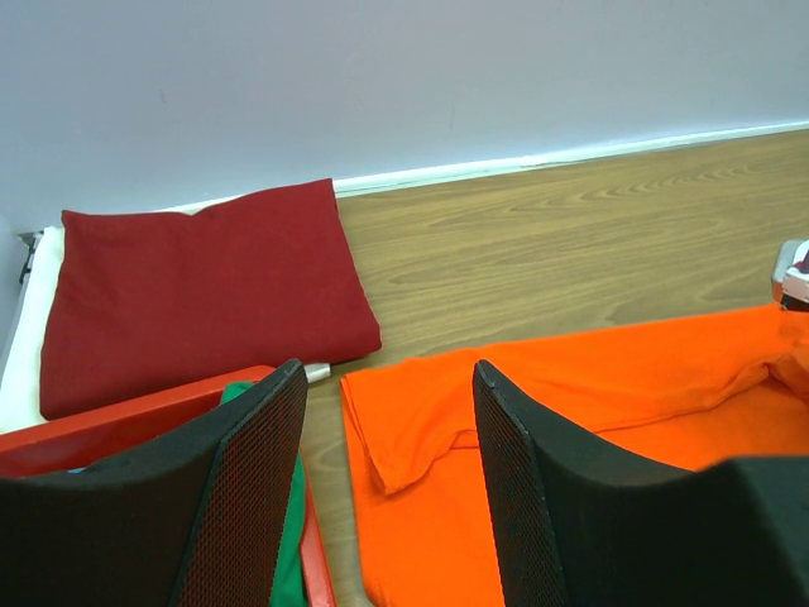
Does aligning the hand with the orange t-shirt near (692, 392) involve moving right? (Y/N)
Y
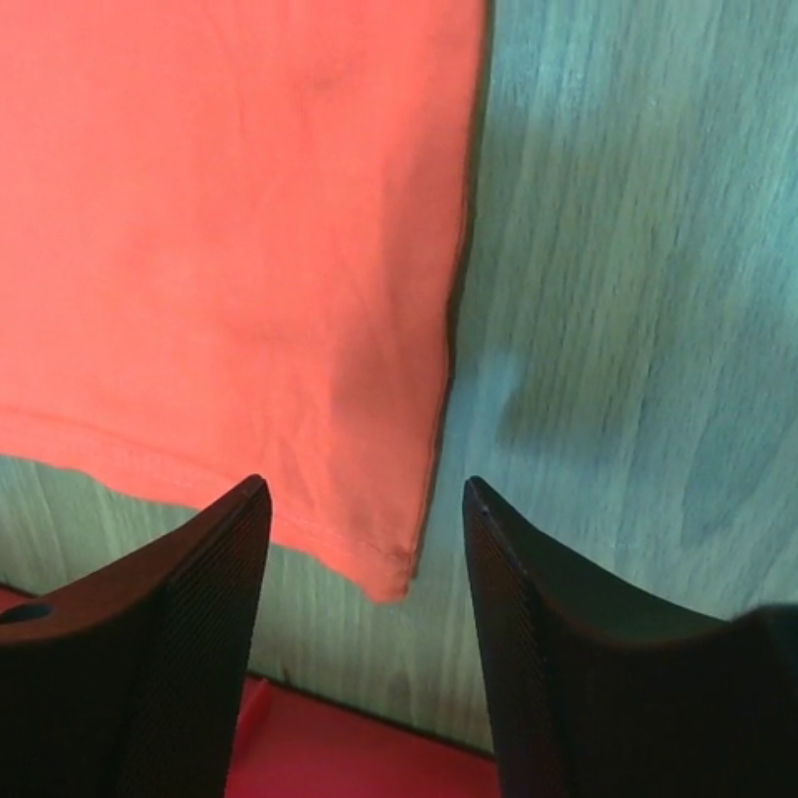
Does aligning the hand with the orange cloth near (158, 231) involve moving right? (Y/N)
N
